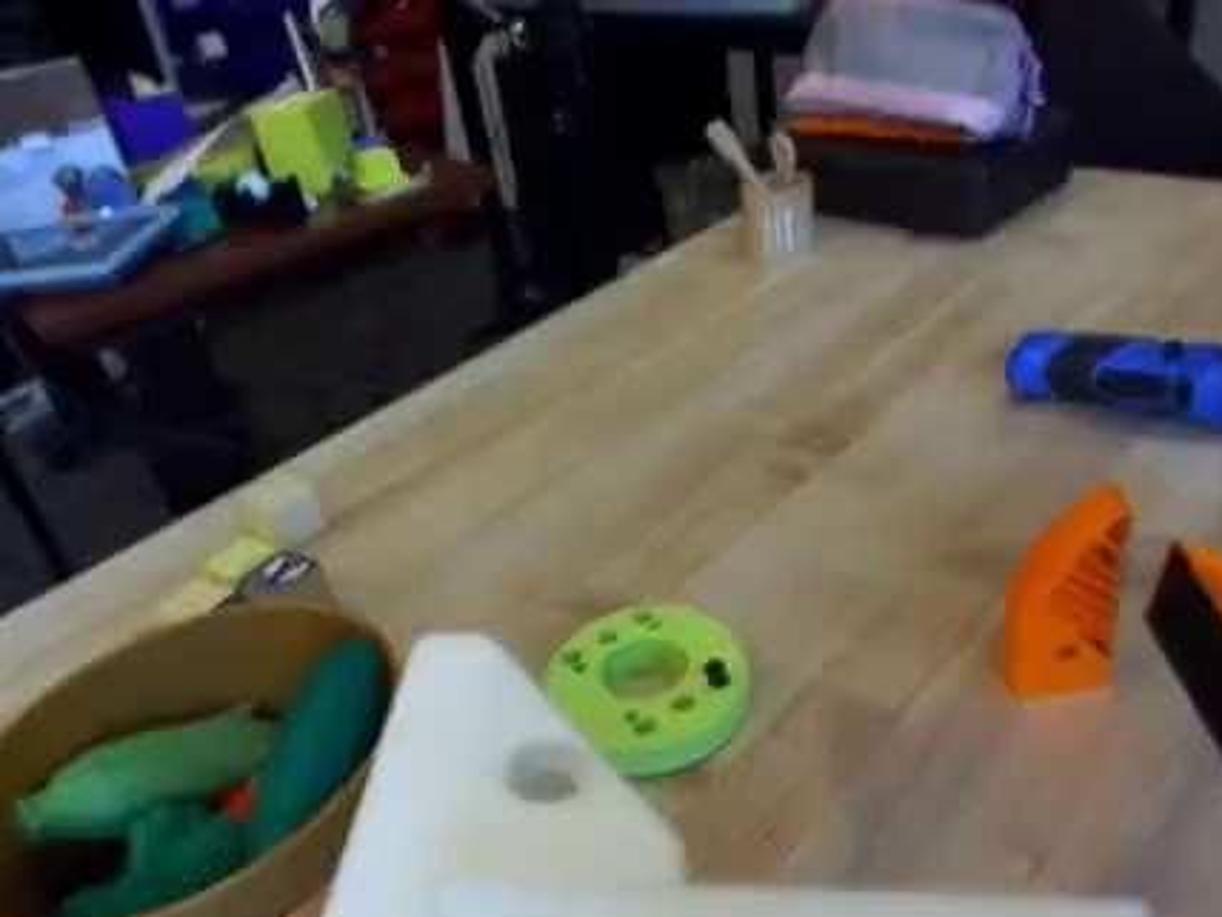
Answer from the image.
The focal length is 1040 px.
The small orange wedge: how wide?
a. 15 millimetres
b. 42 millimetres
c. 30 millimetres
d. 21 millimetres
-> b
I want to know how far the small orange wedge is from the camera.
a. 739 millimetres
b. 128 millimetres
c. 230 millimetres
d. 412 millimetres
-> d
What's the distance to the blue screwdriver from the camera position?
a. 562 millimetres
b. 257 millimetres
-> a
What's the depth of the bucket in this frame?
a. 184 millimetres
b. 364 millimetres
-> b
